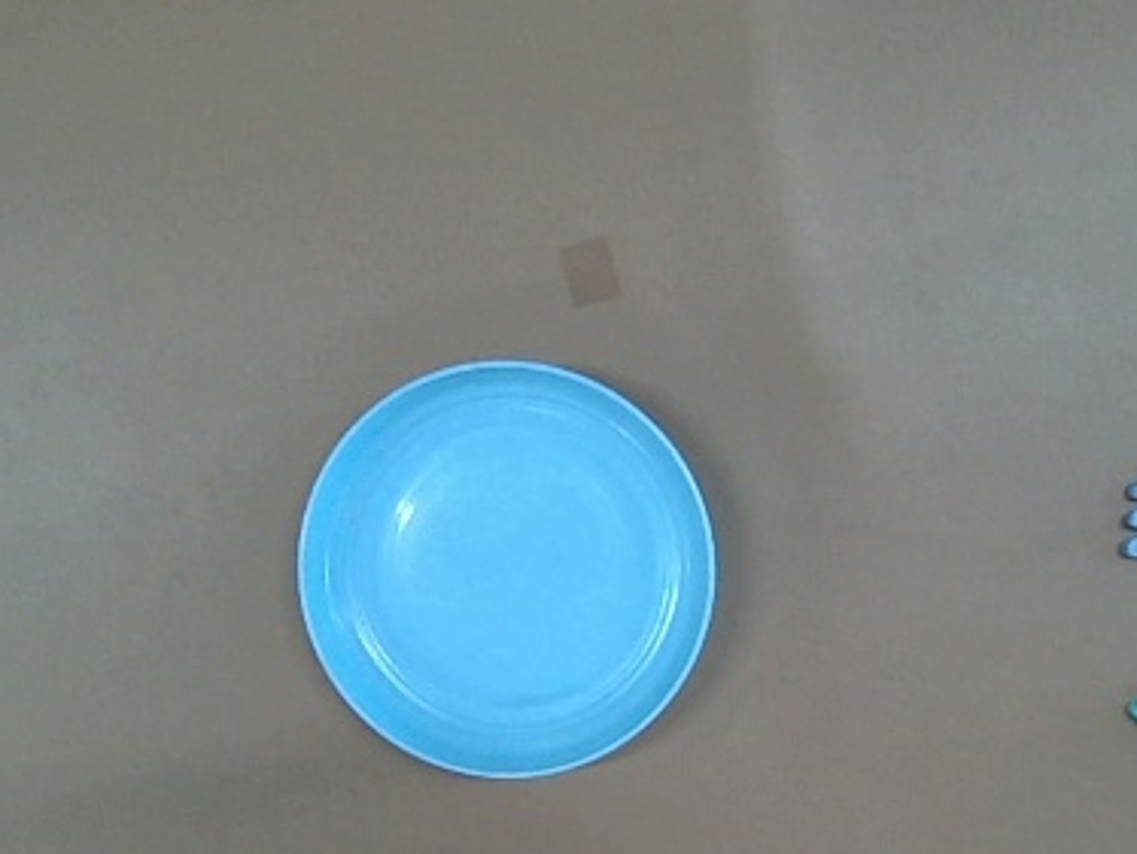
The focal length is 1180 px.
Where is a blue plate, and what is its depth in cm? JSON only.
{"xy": [506, 530], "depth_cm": 57.0}
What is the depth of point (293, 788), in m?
0.59
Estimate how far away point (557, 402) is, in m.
0.56
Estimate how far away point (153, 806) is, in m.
0.60
